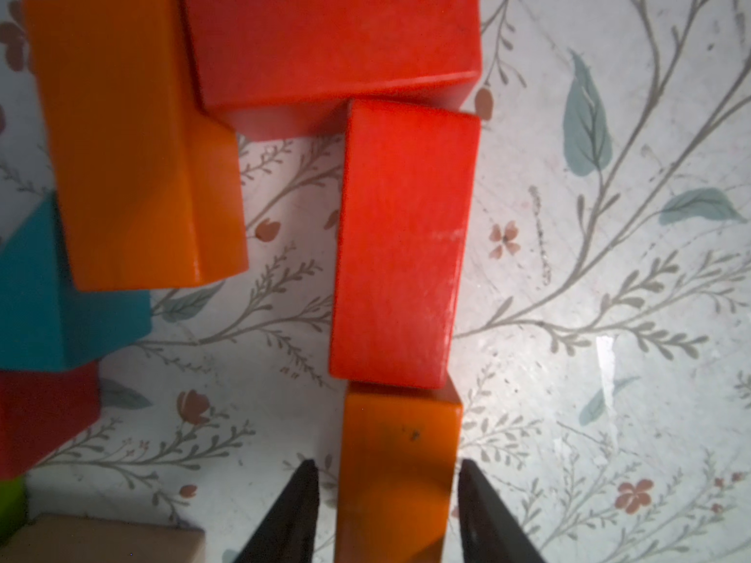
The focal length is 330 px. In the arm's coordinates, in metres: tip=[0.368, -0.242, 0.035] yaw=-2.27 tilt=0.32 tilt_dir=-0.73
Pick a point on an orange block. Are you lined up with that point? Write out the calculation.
Orange block: at (400, 423)
Where the gripper would land: (385, 475)
Error right in the picture ≈ 0.004 m
Error up in the picture ≈ 0.023 m
Picture right, in the arm's axes = (cos(yaw), sin(yaw)) = (cos(-2.27), sin(-2.27)) = (-0.644, -0.765)
Picture up, in the arm's axes = (-sin(yaw), cos(yaw)) = (0.765, -0.644)
Move = error right × picture right + error up × picture up = 0.004 × (-0.644, -0.765) + 0.023 × (0.765, -0.644) = (0.015, -0.018) m
Goal = tip + move = (0.368, -0.242) + (0.015, -0.018) = (0.383, -0.260) m
Distance to move = √(0.015² + (-0.018)²) = 0.023 m
Lined up (within 0.02 m)? 0.023 ≥ 0.02, so no
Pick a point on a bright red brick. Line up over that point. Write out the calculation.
Bright red brick: at (413, 146)
Where the gripper would land: (385, 475)
Error right in the picture ≈ 0.006 m
Error up in the picture ≈ 0.082 m
Picture right, in the arm's axes = (cos(yaw), sin(yaw)) = (cos(-2.27), sin(-2.27)) = (-0.644, -0.765)
Picture up, in the arm's axes = (-sin(yaw), cos(yaw)) = (0.765, -0.644)
Move = error right × picture right + error up × picture up = 0.006 × (-0.644, -0.765) + 0.082 × (0.765, -0.644) = (0.059, -0.057) m
Goal = tip + move = (0.368, -0.242) + (0.059, -0.057) = (0.427, -0.299) m
Distance to move = √(0.059² + (-0.057)²) = 0.082 m
Lined up already (within 0.02 m)? 0.082 ≥ 0.02, so no
